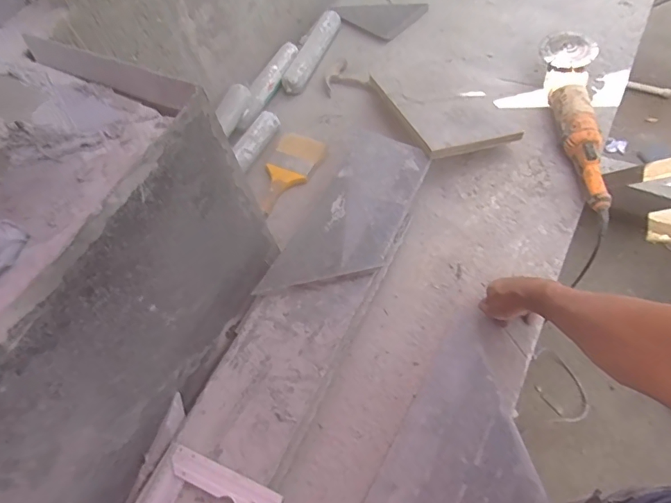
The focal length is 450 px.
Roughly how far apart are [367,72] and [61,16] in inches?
24.74

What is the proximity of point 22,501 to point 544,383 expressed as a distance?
1352mm

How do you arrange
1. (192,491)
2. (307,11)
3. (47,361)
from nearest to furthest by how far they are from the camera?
(47,361) < (192,491) < (307,11)

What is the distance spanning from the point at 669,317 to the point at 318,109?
825mm

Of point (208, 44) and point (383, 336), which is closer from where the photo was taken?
point (383, 336)

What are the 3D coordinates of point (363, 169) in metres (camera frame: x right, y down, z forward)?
(0.051, -0.148, 0.811)

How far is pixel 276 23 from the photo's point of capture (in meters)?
1.074

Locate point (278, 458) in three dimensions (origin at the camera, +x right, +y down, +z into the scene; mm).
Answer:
(-77, 279, 605)

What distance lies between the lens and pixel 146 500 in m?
0.583

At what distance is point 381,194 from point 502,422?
407mm

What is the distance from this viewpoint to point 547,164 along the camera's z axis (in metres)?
0.882

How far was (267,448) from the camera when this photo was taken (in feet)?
2.006

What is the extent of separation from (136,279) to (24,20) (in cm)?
43.4

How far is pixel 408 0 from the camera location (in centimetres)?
120.1

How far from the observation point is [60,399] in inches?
18.05

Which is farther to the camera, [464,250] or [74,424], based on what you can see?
[464,250]

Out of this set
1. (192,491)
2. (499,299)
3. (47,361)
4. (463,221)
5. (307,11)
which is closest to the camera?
(47,361)

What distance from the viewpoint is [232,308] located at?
2.355 ft

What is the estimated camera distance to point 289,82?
1036mm

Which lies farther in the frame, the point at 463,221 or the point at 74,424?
the point at 463,221

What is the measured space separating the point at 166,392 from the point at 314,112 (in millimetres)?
693

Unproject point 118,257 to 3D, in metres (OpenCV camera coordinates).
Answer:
(-0.221, 0.006, 0.458)

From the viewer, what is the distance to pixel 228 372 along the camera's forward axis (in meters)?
0.663
